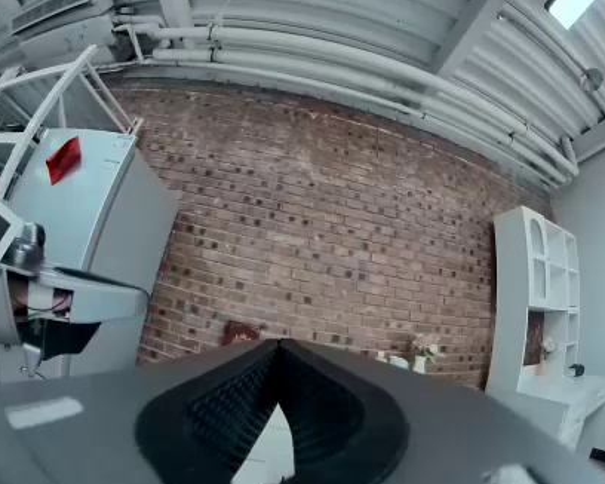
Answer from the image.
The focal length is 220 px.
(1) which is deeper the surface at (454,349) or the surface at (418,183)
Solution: the surface at (418,183)
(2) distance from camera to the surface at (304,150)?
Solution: 134 cm from the camera.
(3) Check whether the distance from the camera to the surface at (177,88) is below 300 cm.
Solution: yep
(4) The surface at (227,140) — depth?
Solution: Its depth is about 129 cm.
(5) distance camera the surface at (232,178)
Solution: It's roughly 123 cm from the lens.
